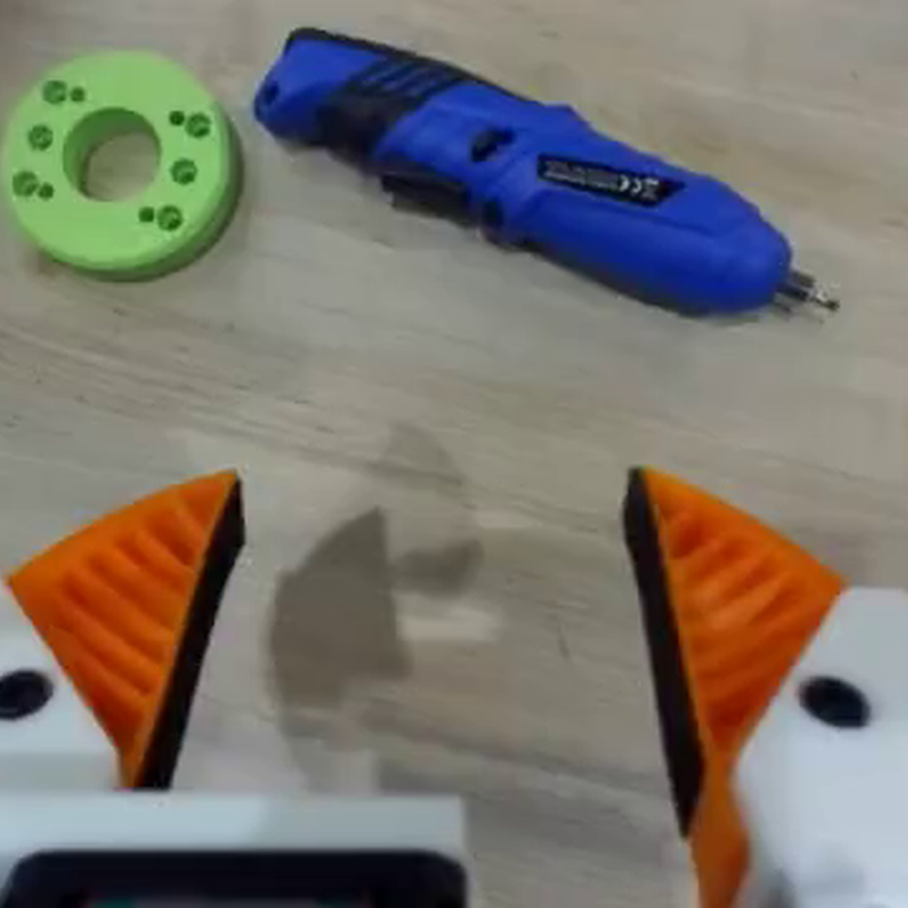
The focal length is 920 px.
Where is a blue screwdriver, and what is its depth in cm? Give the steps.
Pixel: (523, 172)
Edges: (272, 70), (815, 288)
Apparent span = sqrt((815 - 272)^2 + (288 - 70)^2) = 585 px
True span ≈ 22.2 cm
Depth = focal length * true span / apparent span = 920 * 22.2 / 585 = 34.9 cm
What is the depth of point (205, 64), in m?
0.376
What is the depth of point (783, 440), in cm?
35.3
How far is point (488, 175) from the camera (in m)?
0.328
